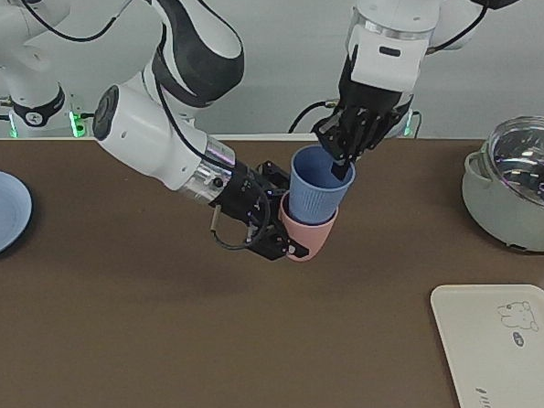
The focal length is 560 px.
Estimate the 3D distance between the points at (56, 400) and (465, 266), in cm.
77.2
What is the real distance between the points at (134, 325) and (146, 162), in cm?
37.5
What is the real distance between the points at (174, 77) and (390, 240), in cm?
60.0
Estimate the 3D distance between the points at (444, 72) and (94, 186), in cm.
134.6
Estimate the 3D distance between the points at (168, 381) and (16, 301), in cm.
31.3
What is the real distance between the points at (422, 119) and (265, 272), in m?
1.34
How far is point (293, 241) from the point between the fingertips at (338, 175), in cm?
11.1
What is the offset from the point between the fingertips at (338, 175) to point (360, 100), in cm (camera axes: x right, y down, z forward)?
-0.1, -7.0, -12.1
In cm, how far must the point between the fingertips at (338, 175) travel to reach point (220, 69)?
21.8
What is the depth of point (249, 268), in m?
1.05
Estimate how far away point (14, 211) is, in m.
1.11
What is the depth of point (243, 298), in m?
1.01
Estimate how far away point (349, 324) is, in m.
0.99
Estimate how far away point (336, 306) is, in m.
1.00
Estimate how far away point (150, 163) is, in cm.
69.2
